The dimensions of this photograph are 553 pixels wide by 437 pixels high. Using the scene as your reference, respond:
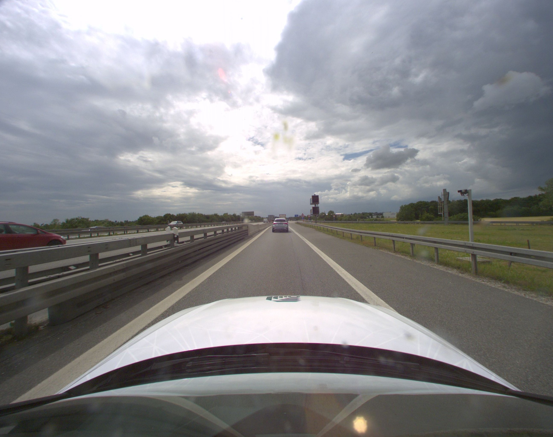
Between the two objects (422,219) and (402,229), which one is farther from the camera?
(422,219)

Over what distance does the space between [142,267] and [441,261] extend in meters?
8.73

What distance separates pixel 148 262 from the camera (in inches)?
186

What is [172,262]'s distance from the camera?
19.8 ft

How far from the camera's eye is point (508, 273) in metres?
5.46

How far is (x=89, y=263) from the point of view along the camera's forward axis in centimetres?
375

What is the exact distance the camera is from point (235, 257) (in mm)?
8241

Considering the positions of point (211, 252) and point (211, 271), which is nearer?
point (211, 271)

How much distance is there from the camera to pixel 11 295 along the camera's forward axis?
232 centimetres

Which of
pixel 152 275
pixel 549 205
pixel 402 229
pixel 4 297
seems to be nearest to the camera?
pixel 4 297

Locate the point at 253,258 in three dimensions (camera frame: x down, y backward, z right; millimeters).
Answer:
(1582, -8039, -1060)

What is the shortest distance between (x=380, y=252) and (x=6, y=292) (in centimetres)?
974

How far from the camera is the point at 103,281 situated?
137 inches

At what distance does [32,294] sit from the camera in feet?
8.22

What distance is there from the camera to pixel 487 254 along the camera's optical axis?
502 centimetres

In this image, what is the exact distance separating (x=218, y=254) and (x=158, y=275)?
3.64 m

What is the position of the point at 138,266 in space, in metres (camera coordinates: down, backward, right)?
(1.03, -4.41, -3.03)

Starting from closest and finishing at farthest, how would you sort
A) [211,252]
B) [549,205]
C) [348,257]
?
[348,257] → [211,252] → [549,205]

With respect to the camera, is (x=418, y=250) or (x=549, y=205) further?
(x=549, y=205)

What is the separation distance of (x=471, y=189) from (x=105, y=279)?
11.1 meters

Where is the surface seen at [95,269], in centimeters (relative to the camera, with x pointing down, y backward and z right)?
(92, -369, -329)

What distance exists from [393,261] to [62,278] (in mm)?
7989

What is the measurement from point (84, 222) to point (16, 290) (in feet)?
222
